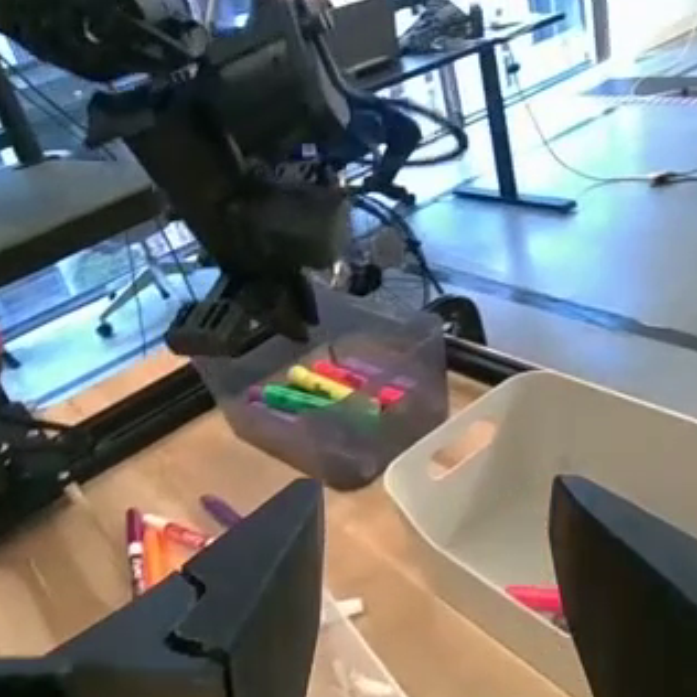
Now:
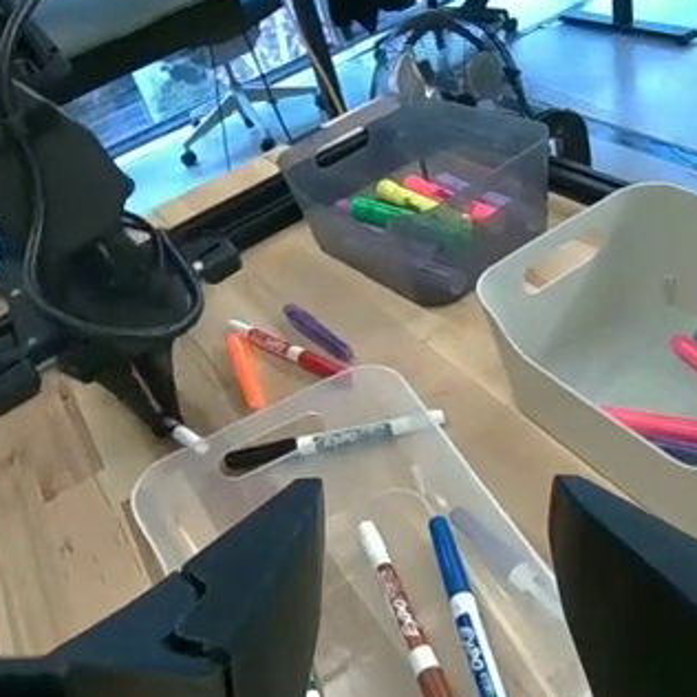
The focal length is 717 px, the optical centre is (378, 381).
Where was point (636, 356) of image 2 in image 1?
[540, 530]
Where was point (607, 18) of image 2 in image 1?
[495, 192]
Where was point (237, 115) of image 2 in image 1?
[152, 288]
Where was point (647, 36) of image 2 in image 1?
[532, 207]
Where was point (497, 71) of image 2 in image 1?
[399, 243]
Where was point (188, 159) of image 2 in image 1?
[104, 331]
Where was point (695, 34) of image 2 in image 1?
[574, 204]
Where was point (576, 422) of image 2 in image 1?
[487, 607]
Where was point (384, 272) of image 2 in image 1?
[298, 457]
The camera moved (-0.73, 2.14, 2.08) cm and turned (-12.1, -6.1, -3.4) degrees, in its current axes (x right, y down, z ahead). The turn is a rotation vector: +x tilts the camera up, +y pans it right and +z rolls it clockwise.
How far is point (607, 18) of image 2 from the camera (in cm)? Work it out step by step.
Same point in image 1: (495, 192)
Lens distortion: small
Without the rotation = (495, 192) rotated by (12.1, 6.1, 3.4) degrees = (606, 21)
Parallax in y = 21 - 18 = 3 px, too small to triangulate
Depth ~ 319.1 cm
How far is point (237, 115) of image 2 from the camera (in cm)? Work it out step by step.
Same point in image 1: (152, 288)
Lens distortion: small
Without the rotation = (152, 288) rotated by (12.1, 6.1, 3.4) degrees = (235, 120)
Parallax in y = 120 - 115 = 5 px, too small to triangulate
Depth ~ 328.0 cm
